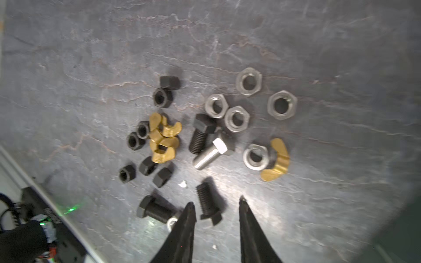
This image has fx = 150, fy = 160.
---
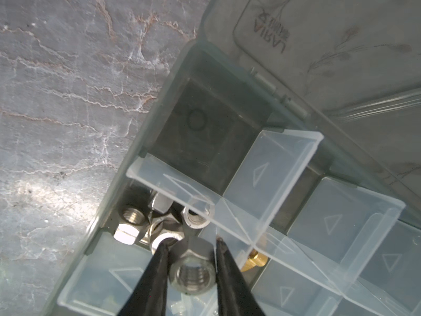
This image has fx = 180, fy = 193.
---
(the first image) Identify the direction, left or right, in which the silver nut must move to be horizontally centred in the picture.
Left

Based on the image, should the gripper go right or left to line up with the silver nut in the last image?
Left

